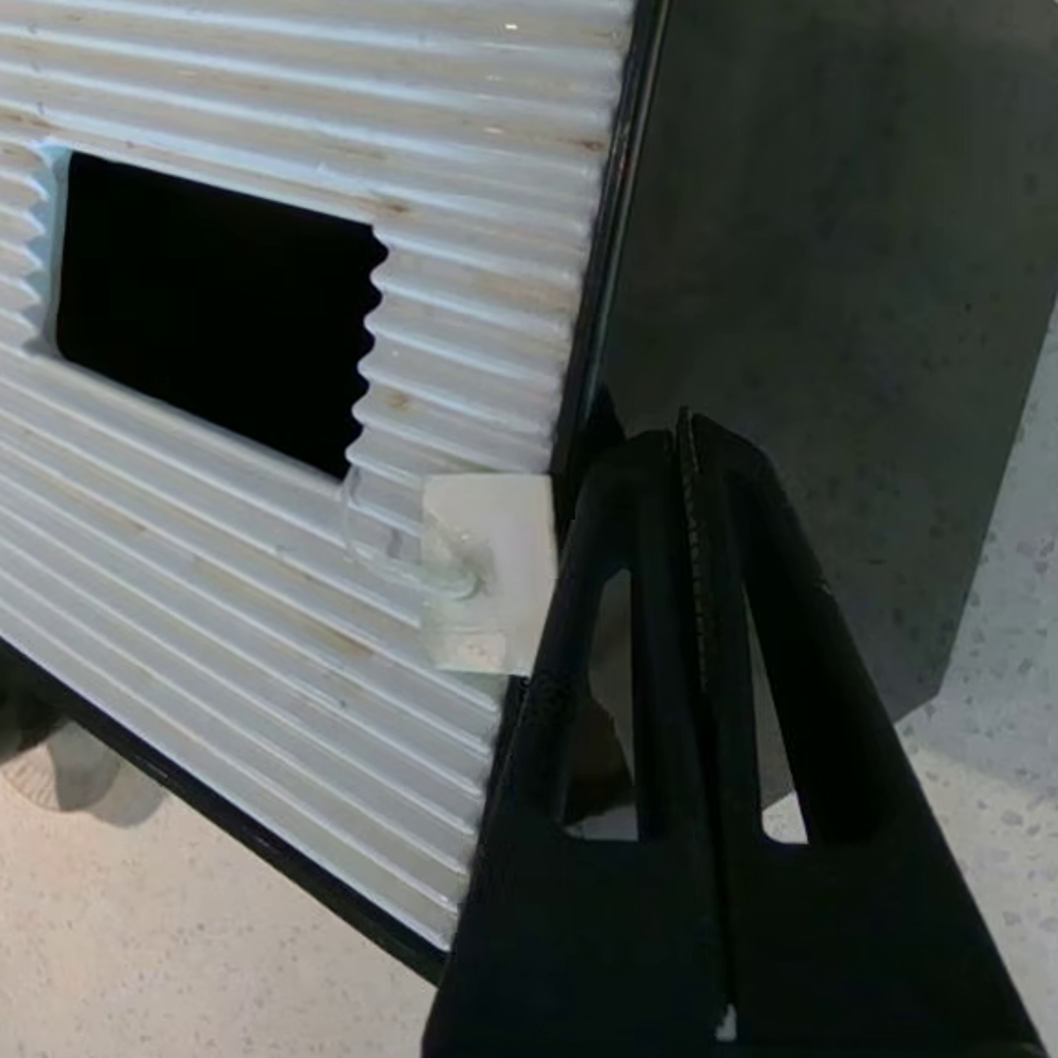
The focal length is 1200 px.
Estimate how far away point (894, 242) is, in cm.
16.6
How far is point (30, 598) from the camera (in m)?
0.183
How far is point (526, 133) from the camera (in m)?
0.118
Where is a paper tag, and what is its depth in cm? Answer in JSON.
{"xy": [489, 535], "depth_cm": 12.4}
